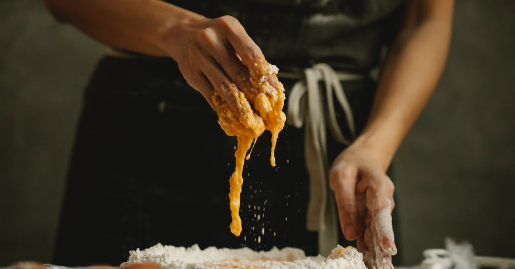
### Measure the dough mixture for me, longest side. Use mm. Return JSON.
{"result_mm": 211}

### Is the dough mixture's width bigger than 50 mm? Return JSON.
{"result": true}

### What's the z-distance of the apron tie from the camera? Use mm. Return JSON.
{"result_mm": 1253}

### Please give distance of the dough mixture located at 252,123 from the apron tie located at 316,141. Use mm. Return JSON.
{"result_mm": 326}

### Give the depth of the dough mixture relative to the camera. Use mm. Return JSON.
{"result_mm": 944}

